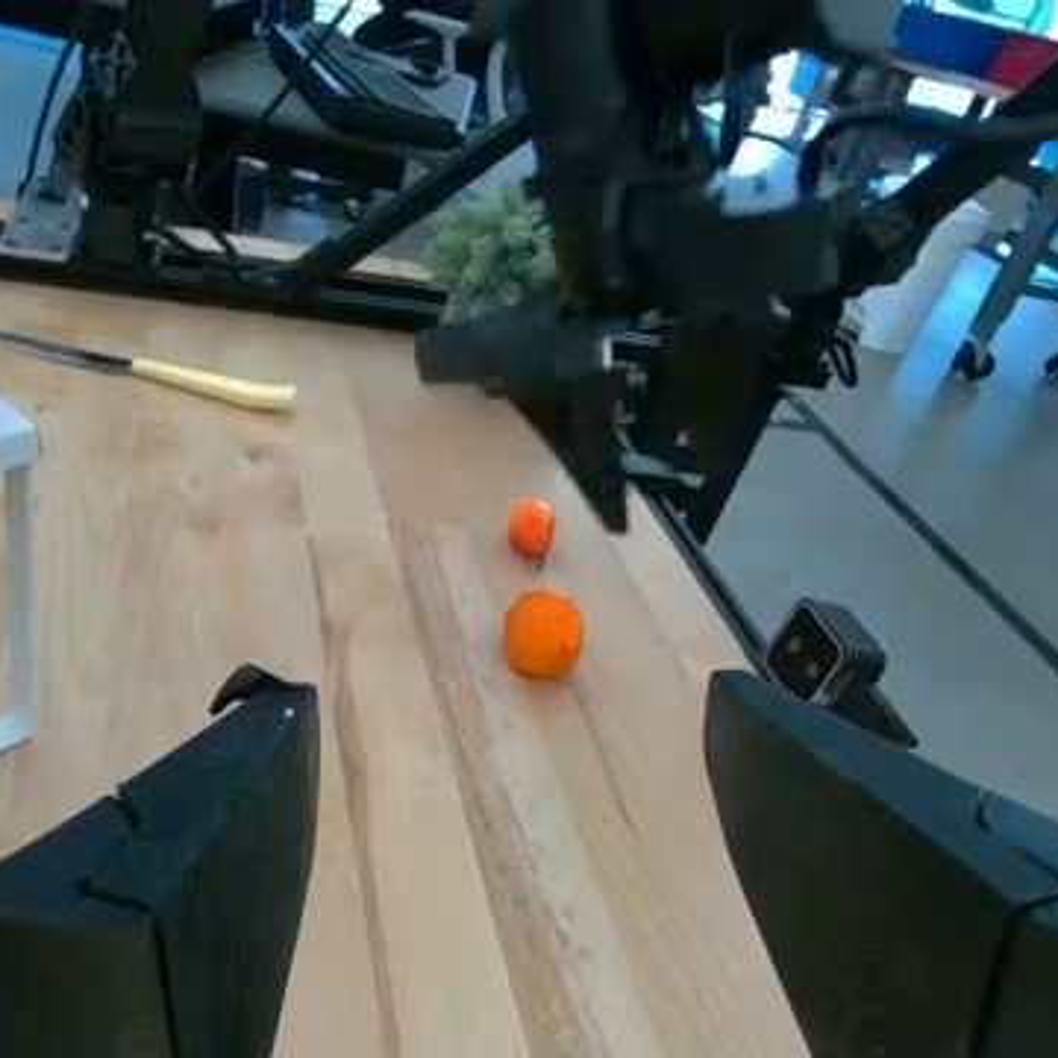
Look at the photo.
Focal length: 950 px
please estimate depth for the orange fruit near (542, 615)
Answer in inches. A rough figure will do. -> Roughly 18 in.
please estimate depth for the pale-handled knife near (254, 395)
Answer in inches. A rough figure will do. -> Roughly 24 in.
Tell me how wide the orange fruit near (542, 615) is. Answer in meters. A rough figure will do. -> That'd be about 0.03 m.
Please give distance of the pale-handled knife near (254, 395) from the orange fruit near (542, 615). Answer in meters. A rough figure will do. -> Roughly 0.26 m in a straight line.
